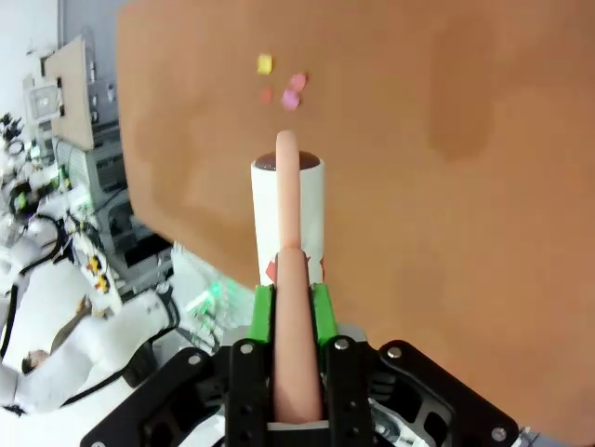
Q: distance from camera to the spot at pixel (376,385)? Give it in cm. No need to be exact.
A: 11 centimeters
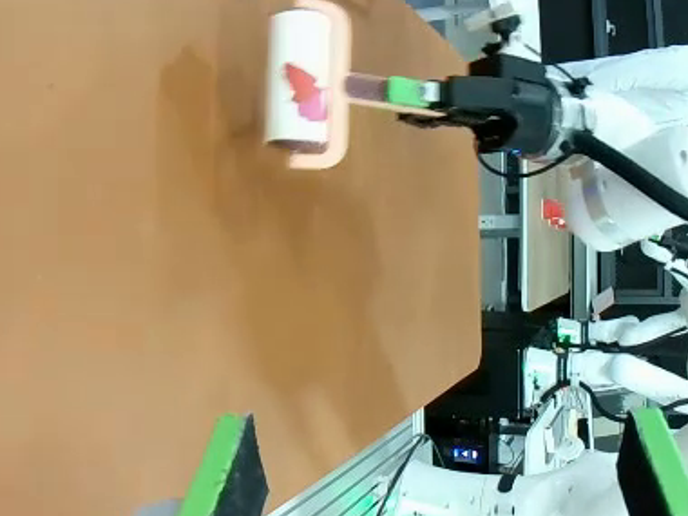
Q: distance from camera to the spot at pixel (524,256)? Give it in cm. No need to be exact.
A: 197 centimeters
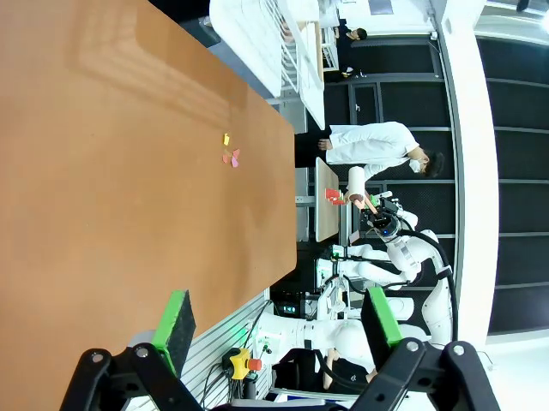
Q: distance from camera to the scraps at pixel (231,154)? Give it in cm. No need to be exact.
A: 71 centimeters
